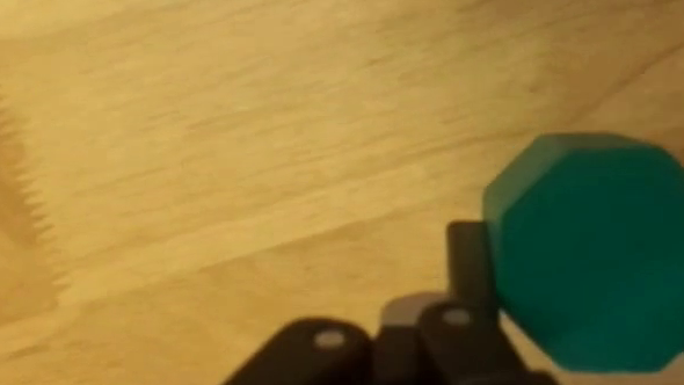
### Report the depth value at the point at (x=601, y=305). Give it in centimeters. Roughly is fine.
14 centimeters.

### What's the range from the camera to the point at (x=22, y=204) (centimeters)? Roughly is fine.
It's about 23 centimeters away.

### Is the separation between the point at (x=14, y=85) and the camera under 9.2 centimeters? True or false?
False

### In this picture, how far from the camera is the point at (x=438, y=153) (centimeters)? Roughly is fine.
Maybe 19 centimeters.

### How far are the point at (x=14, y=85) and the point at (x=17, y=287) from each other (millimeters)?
Looks like 53 millimeters.

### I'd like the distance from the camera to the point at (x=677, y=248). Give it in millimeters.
134 millimeters.

